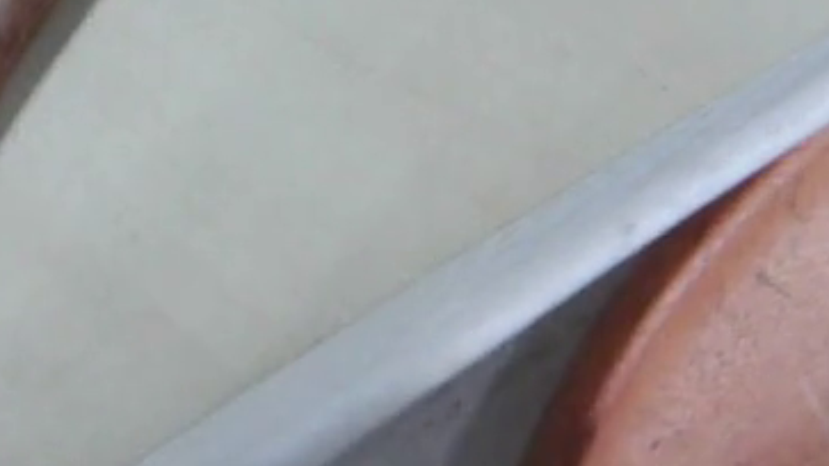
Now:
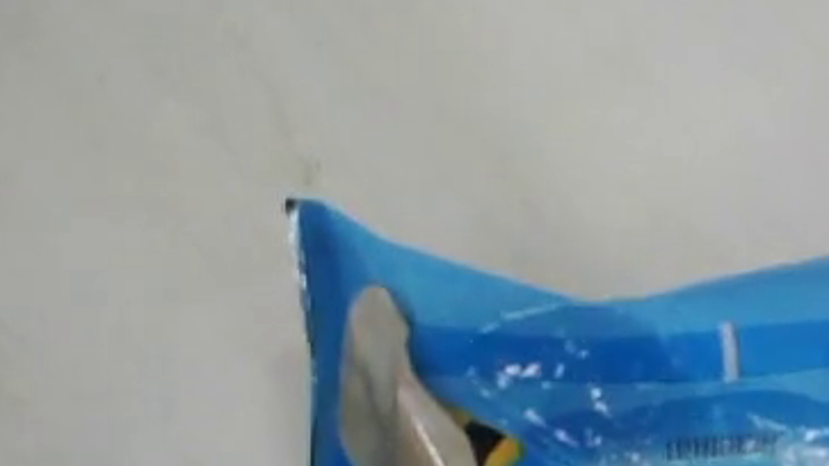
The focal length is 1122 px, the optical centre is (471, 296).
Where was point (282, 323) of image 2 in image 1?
out of view
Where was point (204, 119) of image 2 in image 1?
out of view
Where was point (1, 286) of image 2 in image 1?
out of view
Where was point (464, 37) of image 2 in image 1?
out of view
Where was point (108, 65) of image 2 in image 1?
out of view
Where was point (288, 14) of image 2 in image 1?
out of view
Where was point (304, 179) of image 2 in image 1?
out of view
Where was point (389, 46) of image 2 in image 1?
out of view
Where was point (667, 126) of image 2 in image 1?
out of view
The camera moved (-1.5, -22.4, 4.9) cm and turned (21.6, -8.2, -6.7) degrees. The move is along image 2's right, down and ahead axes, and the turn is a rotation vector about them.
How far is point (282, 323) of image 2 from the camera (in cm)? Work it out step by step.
Match in image 1: out of view, so can't triangulate
Depth ≈ 20.3 cm
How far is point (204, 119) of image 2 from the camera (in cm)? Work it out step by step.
Match in image 1: out of view, so can't triangulate
Depth ≈ 21.3 cm
